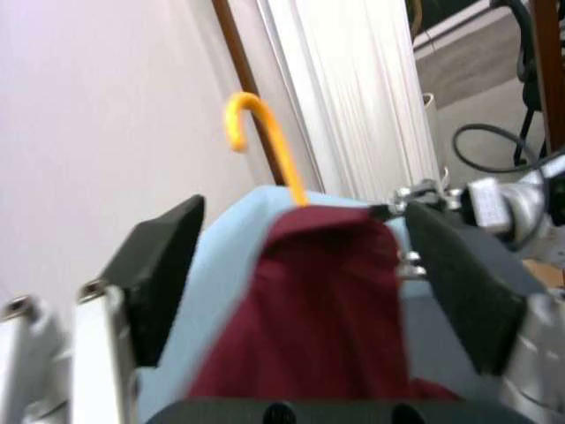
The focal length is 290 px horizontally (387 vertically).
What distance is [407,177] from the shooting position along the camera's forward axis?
1.049m

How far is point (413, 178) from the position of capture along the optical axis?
1.034 metres
